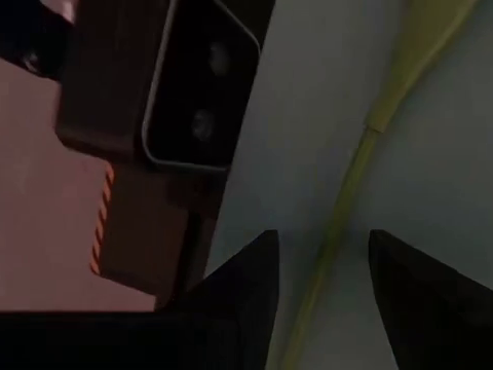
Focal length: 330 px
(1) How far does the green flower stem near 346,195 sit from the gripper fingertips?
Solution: 1.7 cm
